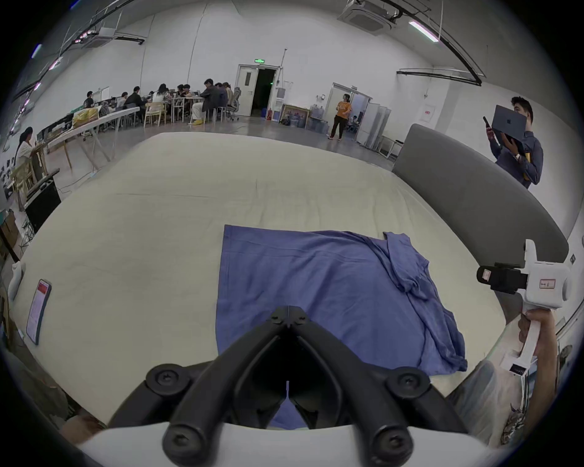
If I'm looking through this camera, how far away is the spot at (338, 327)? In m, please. roughly 0.269 meters
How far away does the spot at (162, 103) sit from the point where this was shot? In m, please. roughly 2.944 meters
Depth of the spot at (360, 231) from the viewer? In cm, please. roughly 50.9 centimeters
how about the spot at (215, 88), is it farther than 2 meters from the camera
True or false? true
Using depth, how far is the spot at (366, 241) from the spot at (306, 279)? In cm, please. roughly 23.4 centimeters
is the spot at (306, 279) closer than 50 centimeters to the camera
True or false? true
